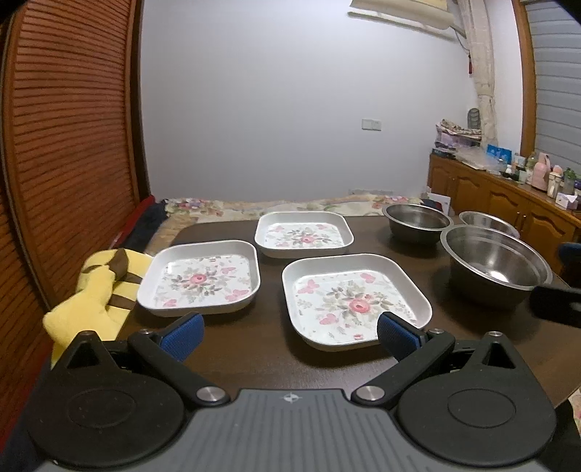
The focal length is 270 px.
[INFO] deeper of the surface at 298,274 and the surface at 311,85: the surface at 311,85
[INFO] deeper of the surface at 81,196 and the surface at 238,23: the surface at 238,23
[INFO] deeper of the surface at 175,174 and the surface at 203,63: the surface at 175,174
[INFO] viewer distance to the surface at 250,249: 0.37 m
